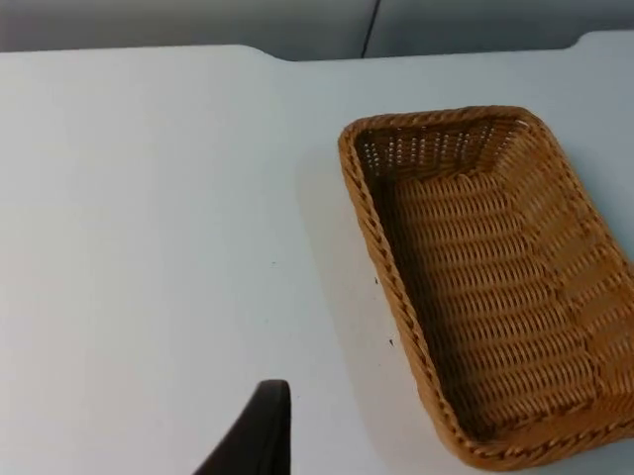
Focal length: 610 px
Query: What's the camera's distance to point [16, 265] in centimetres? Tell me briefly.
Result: Estimated at 47.6 centimeters.
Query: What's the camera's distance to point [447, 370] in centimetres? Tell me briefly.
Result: Estimated at 46.7 centimeters.
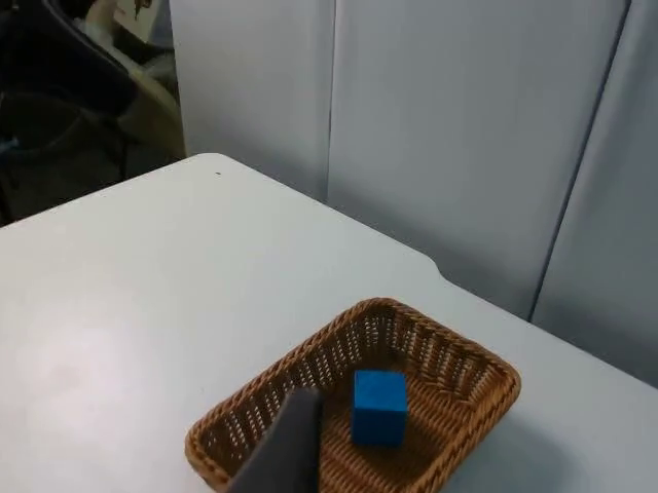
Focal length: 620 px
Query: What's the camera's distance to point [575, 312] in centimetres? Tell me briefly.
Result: Estimated at 83.2 centimeters.
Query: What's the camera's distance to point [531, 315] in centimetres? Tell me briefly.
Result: Estimated at 88.6 centimeters.
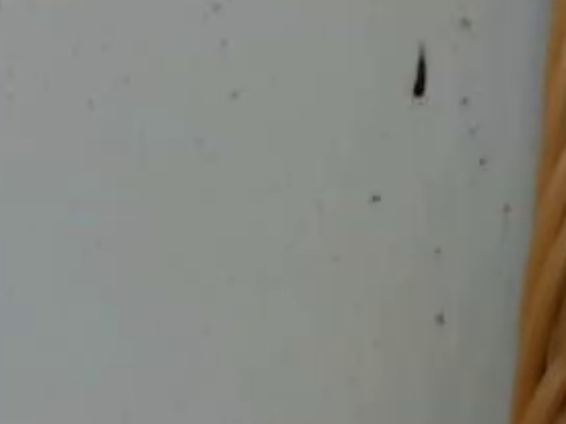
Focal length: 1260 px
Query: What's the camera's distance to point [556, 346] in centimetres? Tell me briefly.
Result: Estimated at 13.9 centimeters.
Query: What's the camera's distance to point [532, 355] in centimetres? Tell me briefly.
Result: Estimated at 14.0 centimeters.
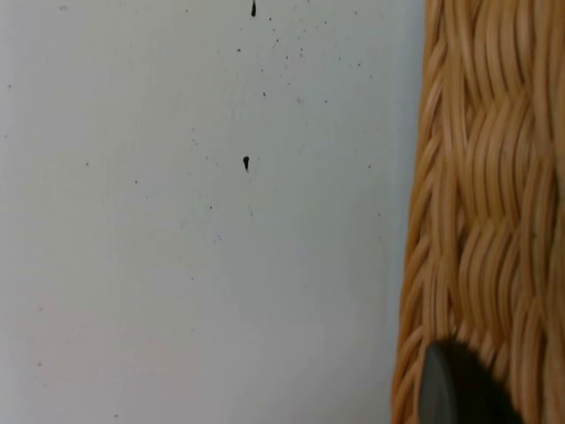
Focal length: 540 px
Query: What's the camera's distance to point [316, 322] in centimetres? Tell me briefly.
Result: Estimated at 20.7 centimeters.
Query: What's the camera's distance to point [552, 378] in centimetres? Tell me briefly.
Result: Estimated at 10.5 centimeters.
